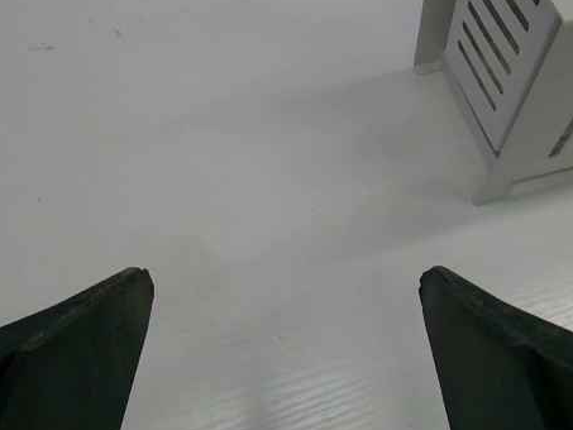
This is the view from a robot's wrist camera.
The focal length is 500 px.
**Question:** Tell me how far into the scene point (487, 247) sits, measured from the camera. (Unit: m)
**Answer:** It's about 0.261 m away.

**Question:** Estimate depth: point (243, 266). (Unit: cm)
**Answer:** Somewhere near 27.2 cm.

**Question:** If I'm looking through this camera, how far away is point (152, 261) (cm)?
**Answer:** About 28.0 cm.

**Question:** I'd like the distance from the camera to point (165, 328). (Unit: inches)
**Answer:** Close to 10.3 in.

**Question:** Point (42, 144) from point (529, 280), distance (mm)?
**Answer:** Around 305 mm, point to point.

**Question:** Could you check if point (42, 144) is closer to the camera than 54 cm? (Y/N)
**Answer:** Y

